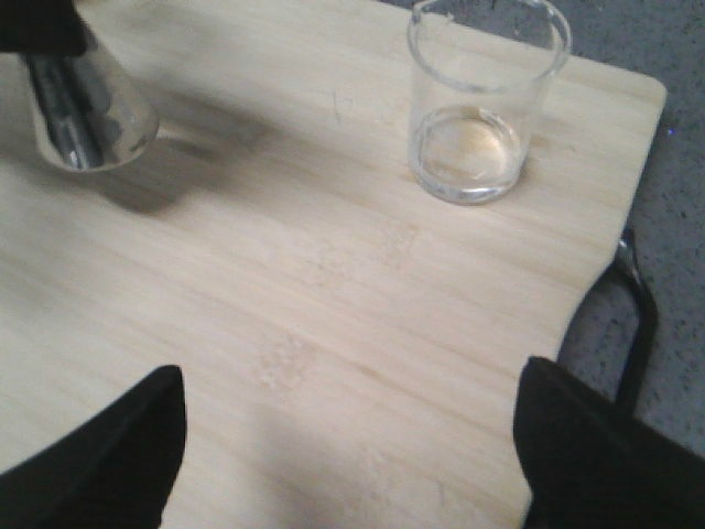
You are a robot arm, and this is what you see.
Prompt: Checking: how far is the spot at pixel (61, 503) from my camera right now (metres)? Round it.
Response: Approximately 0.07 m.

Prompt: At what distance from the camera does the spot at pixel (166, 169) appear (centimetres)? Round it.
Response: Its depth is about 22 cm.

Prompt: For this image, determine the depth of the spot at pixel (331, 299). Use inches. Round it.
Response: That's 7 in.

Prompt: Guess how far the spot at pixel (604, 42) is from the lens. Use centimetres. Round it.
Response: I'd say 28 cm.

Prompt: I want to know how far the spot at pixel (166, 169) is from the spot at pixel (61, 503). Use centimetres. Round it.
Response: It's about 17 cm.

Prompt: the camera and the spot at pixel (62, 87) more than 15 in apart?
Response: Nope.

